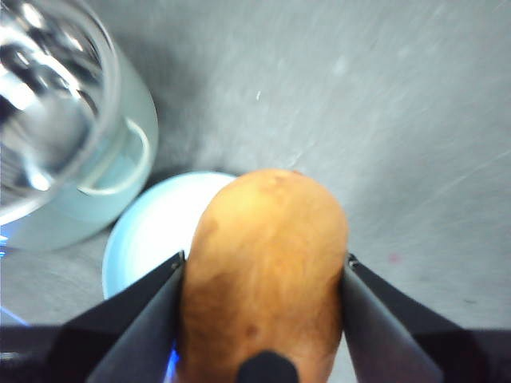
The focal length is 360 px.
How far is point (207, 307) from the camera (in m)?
0.099
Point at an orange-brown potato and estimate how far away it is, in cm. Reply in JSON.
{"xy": [267, 264], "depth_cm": 9.8}
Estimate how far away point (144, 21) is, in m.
0.468
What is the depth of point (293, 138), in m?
0.429
